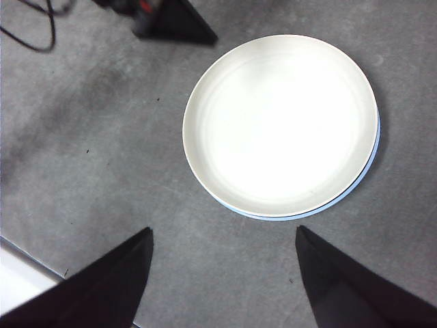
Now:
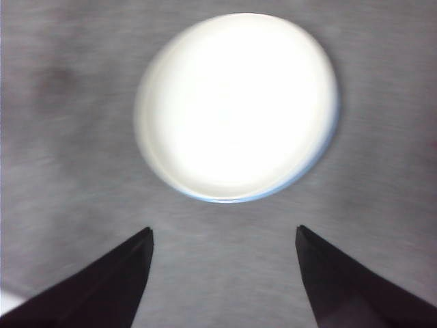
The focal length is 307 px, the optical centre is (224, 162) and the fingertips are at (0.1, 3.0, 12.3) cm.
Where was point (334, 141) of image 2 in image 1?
[374, 171]
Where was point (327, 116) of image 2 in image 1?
[368, 145]
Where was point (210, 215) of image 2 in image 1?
[240, 229]
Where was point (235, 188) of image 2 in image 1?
[268, 206]
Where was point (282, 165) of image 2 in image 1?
[319, 188]
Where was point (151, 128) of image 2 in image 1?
[194, 135]
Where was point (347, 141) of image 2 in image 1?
[387, 173]
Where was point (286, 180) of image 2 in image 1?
[322, 203]
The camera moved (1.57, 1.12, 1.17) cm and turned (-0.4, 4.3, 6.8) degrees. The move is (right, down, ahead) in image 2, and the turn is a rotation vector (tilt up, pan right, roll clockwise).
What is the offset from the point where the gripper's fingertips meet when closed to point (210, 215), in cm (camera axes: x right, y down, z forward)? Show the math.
Match in image 1: (240, 229)
Lens distortion: small
Without the rotation = (240, 229) rotated by (0.4, -4.3, -6.8) degrees = (225, 226)
Shift in x = 225 - 210 = 15 px
Pixels from centre = 225 - 224 = 1 px
Depth = (focal length · move right - pixels from centre · move ahead) / shift = (307 · 1.57 - 1 · 1.17) / 15 = (481.99 - 1.17) / 15 = 480.82 / 15 = 32.1 cm
Right of the camera = (x - centre x) · depth / focal length = (210 - 224) · 32.1 / 307 = -1.5 cm
Down from the camera = (y - centre y) · depth / focal length = (215 - 162) · 32.1 / 307 = 5.5 cm
From the fingertips = (right, down, depth) - fingertips = (-1.5, 5.5, 32.1) - (0.1, 3.0, 12.3) = (-1.6, 2.5, 19.8) cm
Between the fingers? no
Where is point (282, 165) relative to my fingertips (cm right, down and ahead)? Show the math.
Match in image 1: (319, 188)
Lens distortion: small, but there's too little parallax to triangulate reliably
Depth by eye ≈ 30.9 cm
Right of the camera = (x - centre x) · depth / focal length = (282 - 224) · 30.9 / 307 = 5.8 cm
Down from the camera = (y - centre y) · depth / focal length = (165 - 162) · 30.9 / 307 = 0.3 cm
From the fingertips = (right, down, depth) - fingertips = (5.8, 0.3, 30.9) - (0.1, 3.0, 12.3) = (5.7, -2.7, 18.6) cm
Between the fingers? no
